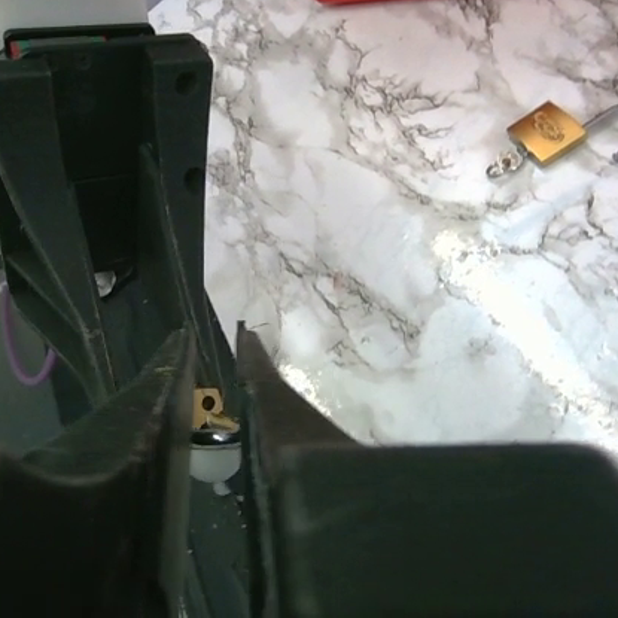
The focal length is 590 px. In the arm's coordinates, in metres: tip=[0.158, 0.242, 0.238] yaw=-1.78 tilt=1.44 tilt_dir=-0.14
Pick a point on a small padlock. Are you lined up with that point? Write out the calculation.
Small padlock: at (545, 133)
Spot straight below the gripper: (433, 488)
Offset right in the image ~ 0.111 m
Offset up in the image ~ 0.195 m
Image right, in the arm's axes = (cos(yaw), sin(yaw)) = (cos(-1.78), sin(-1.78)) = (-0.208, -0.978)
Image up, in the arm's axes = (-sin(yaw), cos(yaw)) = (0.978, -0.208)
Move = offset right * image right + offset up * image up = 0.111 * (-0.208, -0.978) + 0.195 * (0.978, -0.208) = (0.168, -0.149) m
New position = tip + move = (0.158, 0.242) + (0.168, -0.149) = (0.326, 0.093) m
Distance to move = sqrt(0.168**2 + (-0.149)**2) = 0.225 m
Lined up (within 0.02 m)? 0.225 >= 0.02, so no
